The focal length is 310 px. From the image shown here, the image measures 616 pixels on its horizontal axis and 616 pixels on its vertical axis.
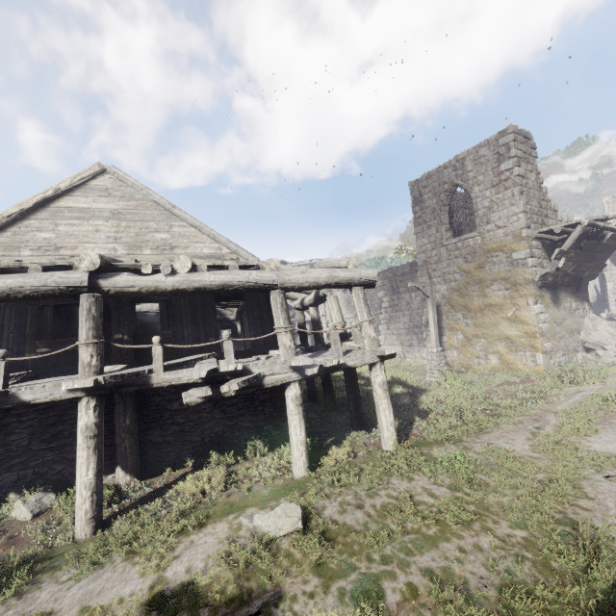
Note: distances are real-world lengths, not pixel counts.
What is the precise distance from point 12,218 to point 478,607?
1257 centimetres

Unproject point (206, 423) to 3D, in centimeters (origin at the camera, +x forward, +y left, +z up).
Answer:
(889, 293, -335)

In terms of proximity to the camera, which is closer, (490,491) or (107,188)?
(490,491)

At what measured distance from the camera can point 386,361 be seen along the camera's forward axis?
22.8 metres

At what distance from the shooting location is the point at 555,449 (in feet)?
22.0

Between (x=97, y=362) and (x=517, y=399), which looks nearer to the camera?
(x=97, y=362)

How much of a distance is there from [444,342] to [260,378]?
13.5 m

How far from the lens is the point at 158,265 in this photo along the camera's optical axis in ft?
25.4

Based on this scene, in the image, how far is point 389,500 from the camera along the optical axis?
5.70 m

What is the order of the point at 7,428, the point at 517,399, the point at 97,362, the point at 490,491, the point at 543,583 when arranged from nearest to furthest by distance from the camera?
the point at 543,583, the point at 490,491, the point at 97,362, the point at 7,428, the point at 517,399

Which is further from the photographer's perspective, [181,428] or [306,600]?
[181,428]

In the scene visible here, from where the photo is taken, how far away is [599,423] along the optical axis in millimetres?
7926

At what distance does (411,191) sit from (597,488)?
56.5ft

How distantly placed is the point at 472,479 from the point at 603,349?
13782 millimetres

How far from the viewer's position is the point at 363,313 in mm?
8602

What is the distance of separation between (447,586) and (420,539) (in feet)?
2.85

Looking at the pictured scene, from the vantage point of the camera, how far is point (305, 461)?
24.0 feet

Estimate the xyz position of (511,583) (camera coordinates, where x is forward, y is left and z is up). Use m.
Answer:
(3.72, -2.46, -3.33)

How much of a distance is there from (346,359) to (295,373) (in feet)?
4.63

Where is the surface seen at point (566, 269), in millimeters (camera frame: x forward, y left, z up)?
(13984, -11734, 1770)

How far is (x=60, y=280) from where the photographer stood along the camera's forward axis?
20.9 ft

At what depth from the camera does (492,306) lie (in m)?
15.1

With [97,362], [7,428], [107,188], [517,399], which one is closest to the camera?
[97,362]
